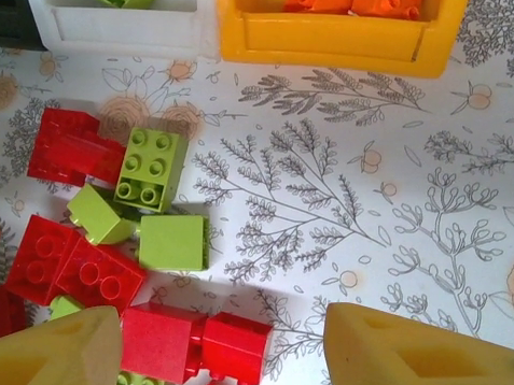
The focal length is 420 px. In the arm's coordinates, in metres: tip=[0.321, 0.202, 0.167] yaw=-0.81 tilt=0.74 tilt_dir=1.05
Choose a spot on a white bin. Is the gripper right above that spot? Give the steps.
White bin: at (124, 26)
Where the gripper would land: (289, 294)
Gap right in the picture ≈ -0.084 m
Gap up in the picture ≈ 0.156 m
Picture right, in the arm's axes = (cos(yaw), sin(yaw)) = (cos(-0.81), sin(-0.81)) = (0.689, -0.724)
Picture up, in the arm's axes = (-sin(yaw), cos(yaw)) = (0.724, 0.689)
Move = gap right × picture right + gap up × picture up = -0.084 × (0.689, -0.724) + 0.156 × (0.724, 0.689) = (0.055, 0.168) m
Target = tip + move = (0.321, 0.202) + (0.055, 0.168) = (0.376, 0.370) m
Length of the move = √(0.055² + 0.168²) = 0.177 m
Lined up (within 0.02 m)? 0.177 ≥ 0.02, so no
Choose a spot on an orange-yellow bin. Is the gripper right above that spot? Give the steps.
Orange-yellow bin: at (334, 41)
Where the gripper would land: (289, 294)
Gap right in the picture ≈ 0.035 m
Gap up in the picture ≈ 0.130 m
Picture right, in the arm's axes = (cos(yaw), sin(yaw)) = (cos(-0.81), sin(-0.81)) = (0.689, -0.724)
Picture up, in the arm's axes = (-sin(yaw), cos(yaw)) = (0.724, 0.689)
Move = gap right × picture right + gap up × picture up = 0.035 × (0.689, -0.724) + 0.130 × (0.724, 0.689) = (0.118, 0.064) m
Target = tip + move = (0.321, 0.202) + (0.118, 0.064) = (0.439, 0.266) m
Length of the move = √(0.118² + 0.064²) = 0.134 m
Lined up (within 0.02 m)? 0.134 ≥ 0.02, so no
